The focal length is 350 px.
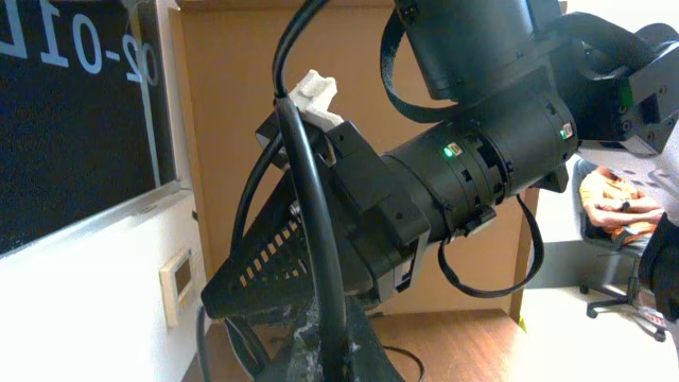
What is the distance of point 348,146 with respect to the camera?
0.15m

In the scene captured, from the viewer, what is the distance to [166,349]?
0.66 m

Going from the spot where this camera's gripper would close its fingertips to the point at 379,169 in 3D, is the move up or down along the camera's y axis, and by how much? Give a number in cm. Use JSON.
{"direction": "up", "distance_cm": 4.3}

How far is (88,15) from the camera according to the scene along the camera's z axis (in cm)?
53.9

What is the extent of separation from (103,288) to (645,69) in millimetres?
604

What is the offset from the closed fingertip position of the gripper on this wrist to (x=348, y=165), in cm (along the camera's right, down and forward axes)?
(0.5, -4.5, 5.5)

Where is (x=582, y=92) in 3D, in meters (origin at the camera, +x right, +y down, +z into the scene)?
(0.128, -0.052, 0.179)

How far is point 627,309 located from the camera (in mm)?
2441

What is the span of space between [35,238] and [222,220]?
1.490 ft

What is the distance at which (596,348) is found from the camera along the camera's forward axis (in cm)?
209.4

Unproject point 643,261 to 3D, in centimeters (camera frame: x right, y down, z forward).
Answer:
(30.6, 7.0, 34.3)

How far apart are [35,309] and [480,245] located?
2.898 ft

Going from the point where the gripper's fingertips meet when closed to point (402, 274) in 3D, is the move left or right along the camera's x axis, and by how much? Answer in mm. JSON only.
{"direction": "right", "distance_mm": 31}

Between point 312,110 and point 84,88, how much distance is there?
0.51 meters

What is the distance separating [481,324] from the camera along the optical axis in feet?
2.93

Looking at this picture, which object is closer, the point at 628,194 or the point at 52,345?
the point at 52,345

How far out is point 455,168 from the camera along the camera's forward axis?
167 millimetres

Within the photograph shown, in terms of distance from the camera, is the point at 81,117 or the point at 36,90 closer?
the point at 36,90

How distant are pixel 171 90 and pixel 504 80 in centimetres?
80.7

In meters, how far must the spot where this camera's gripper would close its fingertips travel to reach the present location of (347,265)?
0.05

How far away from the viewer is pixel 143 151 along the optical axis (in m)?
0.71

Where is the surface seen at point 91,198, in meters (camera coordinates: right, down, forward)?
(-0.394, 0.012, 0.541)

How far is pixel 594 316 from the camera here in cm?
243.0

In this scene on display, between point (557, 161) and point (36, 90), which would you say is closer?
point (557, 161)

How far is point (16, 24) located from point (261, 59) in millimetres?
436

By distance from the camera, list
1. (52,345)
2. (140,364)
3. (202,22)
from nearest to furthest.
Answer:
(52,345) < (140,364) < (202,22)

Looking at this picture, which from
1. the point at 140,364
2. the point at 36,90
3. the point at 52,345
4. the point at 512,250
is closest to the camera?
the point at 52,345
